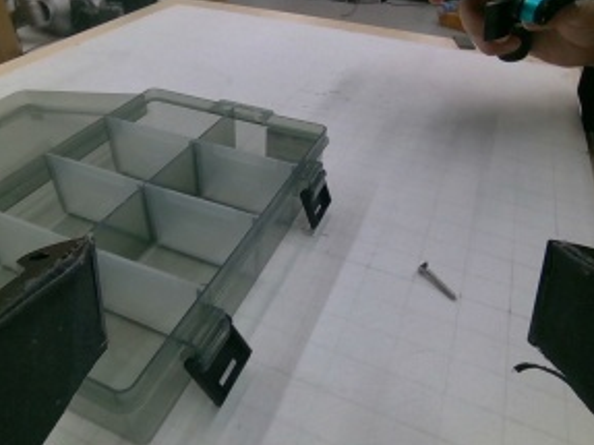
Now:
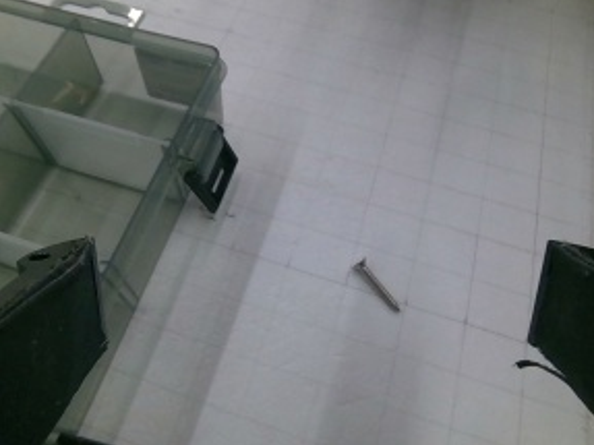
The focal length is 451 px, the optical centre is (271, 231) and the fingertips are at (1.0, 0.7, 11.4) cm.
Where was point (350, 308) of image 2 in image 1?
[417, 294]
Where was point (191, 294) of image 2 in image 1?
[297, 276]
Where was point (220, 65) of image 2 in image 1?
[324, 138]
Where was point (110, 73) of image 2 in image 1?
[243, 148]
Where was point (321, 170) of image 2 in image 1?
[390, 215]
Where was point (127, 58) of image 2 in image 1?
[260, 136]
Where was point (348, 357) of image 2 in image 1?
[417, 323]
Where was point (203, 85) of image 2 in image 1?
[313, 146]
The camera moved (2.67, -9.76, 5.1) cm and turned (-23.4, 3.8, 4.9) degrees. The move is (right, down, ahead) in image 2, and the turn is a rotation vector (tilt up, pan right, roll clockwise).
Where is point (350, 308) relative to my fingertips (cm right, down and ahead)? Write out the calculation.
Match in image 1: (417, 294)
Lens distortion: small
Corrected for the turn = (417, 294) rotated by (23.4, -3.8, -4.9) degrees = (385, 95)
Parallax in y = 95 − 308 = -213 px
Pixels from centre = 95 − 231 = -136 px
Depth = (focal length × move down − pixels from centre × move ahead) ÷ parallax = (451 × (-9.76) − (-136) × 5.1) ÷ (-213) = (-4401.76 − (-693.6)) ÷ (-213) = -3708.16 ÷ (-213) = 17.4 cm
Right of the camera = (x − centre x) × depth ÷ focal length = (350 − 271) × 17.4 ÷ 451 = 3.0 cm
Down from the camera = (y − centre y) × depth ÷ focal length = (308 − 231) × 17.4 ÷ 451 = 3.0 cm
Offset = (right, down, depth) − fingertips = (3.0, 3.0, 17.4) − (1.0, 0.7, 11.4) = (2.0, 2.3, 6.0) cm
If I closed now, would that point be between the fingertips? no
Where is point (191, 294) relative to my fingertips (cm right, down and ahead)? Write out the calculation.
Match in image 1: (297, 276)
Lens distortion: small
Corrected for the turn = (297, 276) rotated by (23.4, -3.8, -4.9) degrees = (263, 86)
Parallax in y = 86 − 294 = -208 px
Pixels from centre = 86 − 231 = -145 px
Depth = (focal length × move down − pixels from centre × move ahead) ÷ parallax = (451 × (-9.76) − (-145) × 5.1) ÷ (-208) = (-4401.76 − (-739.5)) ÷ (-208) = -3662.26 ÷ (-208) = 17.6 cm
Right of the camera = (x − centre x) × depth ÷ focal length = (191 − 271) × 17.6 ÷ 451 = -3.1 cm
Down from the camera = (y − centre y) × depth ÷ focal length = (294 − 231) × 17.6 ÷ 451 = 2.5 cm
Offset = (right, down, depth) − fingertips = (-3.1, 2.5, 17.6) − (1.0, 0.7, 11.4) = (-4.1, 1.8, 6.2) cm
If I closed now, would that point be between the fingertips? no
